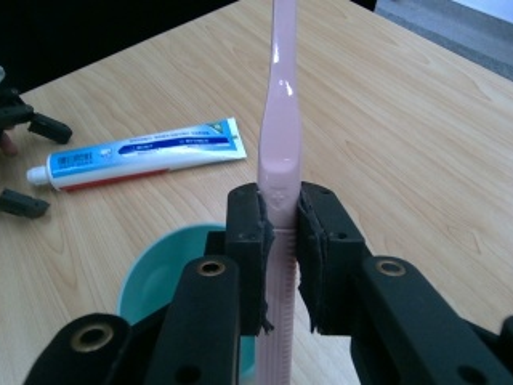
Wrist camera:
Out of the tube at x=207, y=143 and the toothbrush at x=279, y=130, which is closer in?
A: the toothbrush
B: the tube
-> A
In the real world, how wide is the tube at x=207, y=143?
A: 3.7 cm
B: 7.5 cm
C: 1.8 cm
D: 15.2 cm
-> A
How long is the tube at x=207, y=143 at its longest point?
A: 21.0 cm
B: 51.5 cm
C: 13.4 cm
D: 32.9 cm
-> A
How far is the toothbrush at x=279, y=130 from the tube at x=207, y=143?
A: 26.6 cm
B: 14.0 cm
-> A
